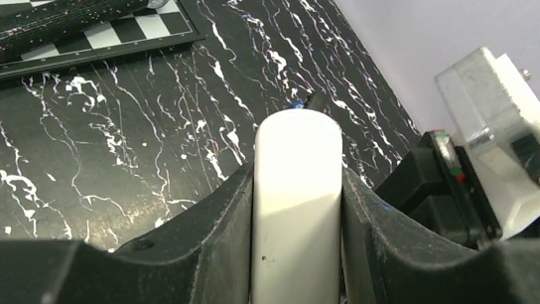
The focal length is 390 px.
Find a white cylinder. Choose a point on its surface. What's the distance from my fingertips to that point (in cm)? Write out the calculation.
Where the fingertips would meet: at (297, 173), depth ~ 14.9 cm
White cylinder: at (300, 142), depth ~ 12.1 cm
Ahead = object depth - fingertip depth = 12.1 - 14.9 = -2.8 cm
Right of the fingertips ~ 0.1 cm
Down from the fingertips ~ -1.3 cm
Straight-line distance = sqrt(ahead**2 + right**2 + down**2) = sqrt((-2.8)**2 + 0.1**2 + (-1.3)**2) = 3.1 cm
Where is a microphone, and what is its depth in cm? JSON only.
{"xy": [42, 26], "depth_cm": 39.5}
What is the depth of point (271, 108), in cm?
60.7
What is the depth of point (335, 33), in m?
0.81
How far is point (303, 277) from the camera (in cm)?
11.8
